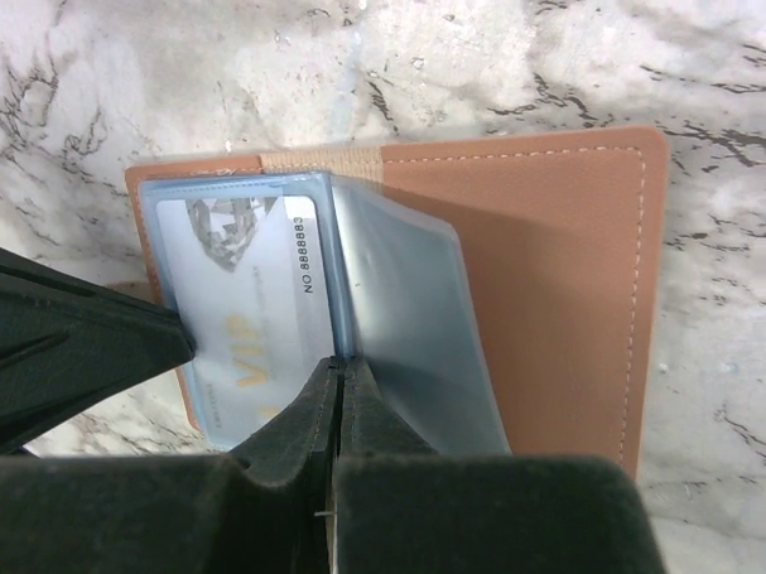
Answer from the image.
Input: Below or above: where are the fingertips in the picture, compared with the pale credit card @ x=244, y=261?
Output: Below
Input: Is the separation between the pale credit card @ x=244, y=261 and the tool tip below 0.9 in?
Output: Nope
